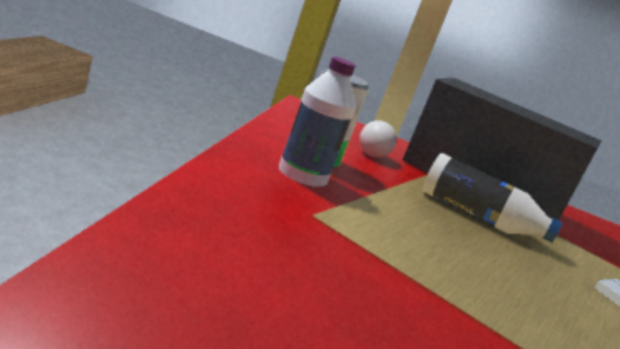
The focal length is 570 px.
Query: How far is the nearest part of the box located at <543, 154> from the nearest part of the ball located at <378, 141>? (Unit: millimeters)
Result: 28
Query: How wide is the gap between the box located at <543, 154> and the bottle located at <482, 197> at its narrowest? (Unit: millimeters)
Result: 50
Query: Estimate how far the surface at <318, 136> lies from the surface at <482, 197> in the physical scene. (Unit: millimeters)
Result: 240
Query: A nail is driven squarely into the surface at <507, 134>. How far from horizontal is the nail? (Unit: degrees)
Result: 0
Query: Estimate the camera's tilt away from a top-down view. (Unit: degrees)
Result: 69
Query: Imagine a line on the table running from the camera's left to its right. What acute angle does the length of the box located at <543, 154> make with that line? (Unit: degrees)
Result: 32
